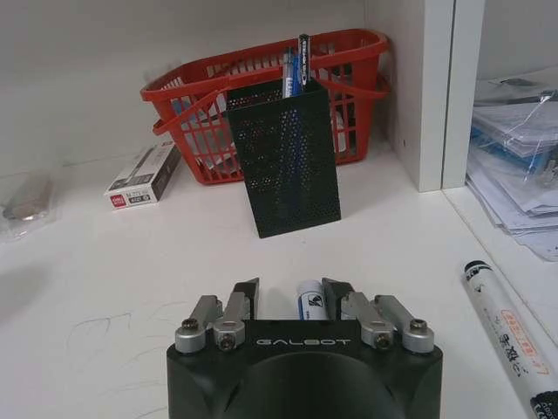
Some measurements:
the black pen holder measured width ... 7.0 centimeters
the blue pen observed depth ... 20.4 centimeters
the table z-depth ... 28.4 centimeters
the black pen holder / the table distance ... 18.1 centimeters
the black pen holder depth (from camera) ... 25.7 centimeters
